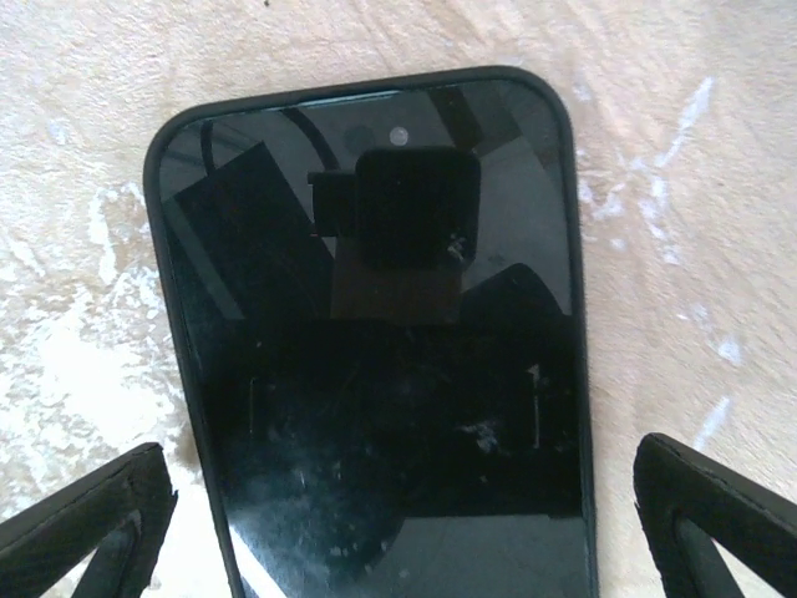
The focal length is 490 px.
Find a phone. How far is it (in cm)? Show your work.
Pixel: (369, 242)
Opposite edges: (177, 357), (584, 328)
Apparent span = √((584 - 177)² + (357 - 328)²) = 408 px
Physical span ≈ 8.2 cm
Distance from the camera = focal length × physical span / apparent span = 490 × 8.2 / 408 = 9.8 cm
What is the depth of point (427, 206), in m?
0.091
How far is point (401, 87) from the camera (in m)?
0.090
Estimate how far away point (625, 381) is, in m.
0.101
